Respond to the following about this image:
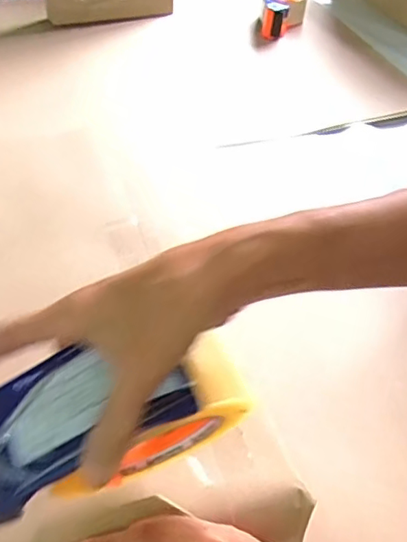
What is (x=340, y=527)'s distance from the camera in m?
0.446

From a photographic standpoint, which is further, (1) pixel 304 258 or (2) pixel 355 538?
(2) pixel 355 538

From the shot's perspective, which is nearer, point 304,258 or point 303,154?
point 304,258

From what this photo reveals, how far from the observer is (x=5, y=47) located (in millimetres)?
963

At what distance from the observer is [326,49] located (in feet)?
3.331

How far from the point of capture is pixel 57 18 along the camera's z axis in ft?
3.585

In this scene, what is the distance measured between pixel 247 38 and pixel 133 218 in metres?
0.637

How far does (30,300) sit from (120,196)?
16.6 centimetres

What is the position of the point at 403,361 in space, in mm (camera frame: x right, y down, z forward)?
(194, 85, 538)

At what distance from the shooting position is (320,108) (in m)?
0.987

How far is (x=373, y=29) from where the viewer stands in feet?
3.536

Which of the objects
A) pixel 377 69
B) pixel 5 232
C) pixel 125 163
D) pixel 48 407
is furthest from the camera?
pixel 377 69

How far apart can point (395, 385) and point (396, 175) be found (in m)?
0.407

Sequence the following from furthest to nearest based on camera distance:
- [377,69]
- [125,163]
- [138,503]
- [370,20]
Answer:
1. [370,20]
2. [377,69]
3. [125,163]
4. [138,503]

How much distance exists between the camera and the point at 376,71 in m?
0.991

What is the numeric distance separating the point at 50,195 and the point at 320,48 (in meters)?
0.677

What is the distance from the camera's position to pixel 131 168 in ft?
2.281

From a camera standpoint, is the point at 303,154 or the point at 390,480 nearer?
the point at 390,480

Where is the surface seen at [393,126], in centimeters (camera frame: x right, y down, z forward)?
(30.5, -23.2, 84.7)

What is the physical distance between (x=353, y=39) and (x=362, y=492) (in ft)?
2.934

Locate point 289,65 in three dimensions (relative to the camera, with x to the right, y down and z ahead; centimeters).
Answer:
(16.6, -39.6, 100.7)

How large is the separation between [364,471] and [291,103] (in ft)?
2.321

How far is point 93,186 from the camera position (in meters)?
0.617
